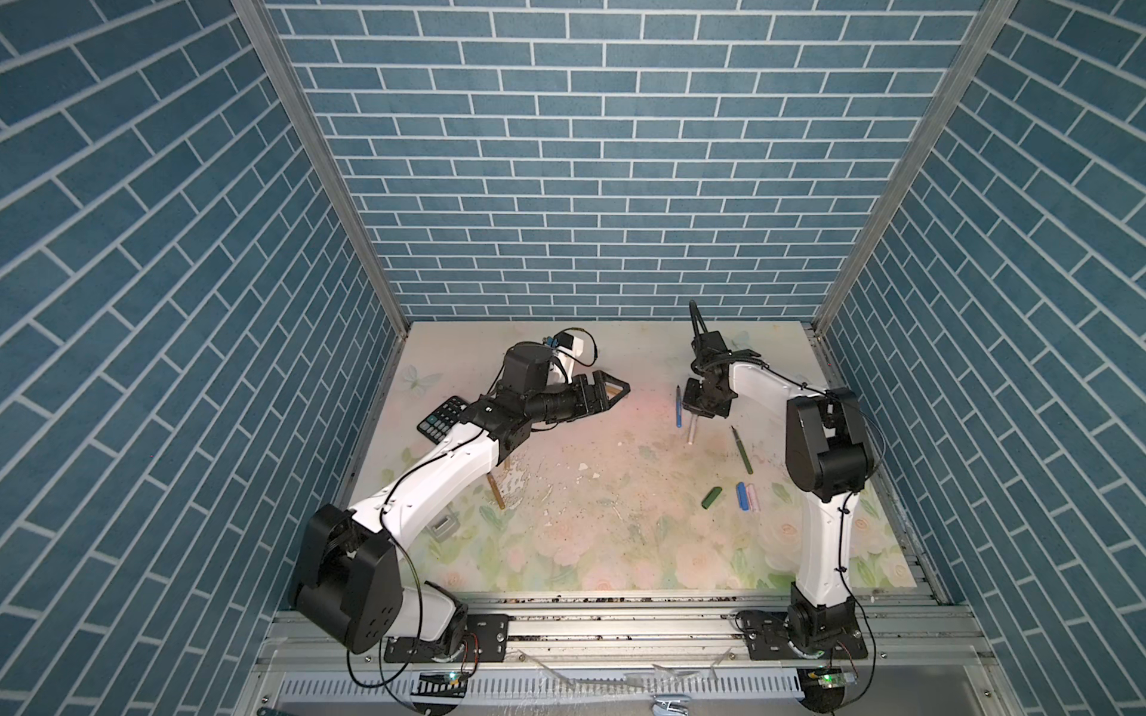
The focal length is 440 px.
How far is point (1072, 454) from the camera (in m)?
0.61
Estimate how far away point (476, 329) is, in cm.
123.2
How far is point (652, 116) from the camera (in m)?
0.85
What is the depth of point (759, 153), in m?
0.91
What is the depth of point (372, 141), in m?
0.89
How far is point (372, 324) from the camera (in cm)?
112.7
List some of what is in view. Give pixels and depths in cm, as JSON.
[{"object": "green pen cap", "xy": [716, 491], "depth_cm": 92.3}]
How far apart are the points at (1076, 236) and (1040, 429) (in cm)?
27.8
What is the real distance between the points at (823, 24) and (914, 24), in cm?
15.6
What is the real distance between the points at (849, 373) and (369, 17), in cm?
127.5
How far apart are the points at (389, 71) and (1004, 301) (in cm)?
111.8
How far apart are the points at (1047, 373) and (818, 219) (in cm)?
53.7
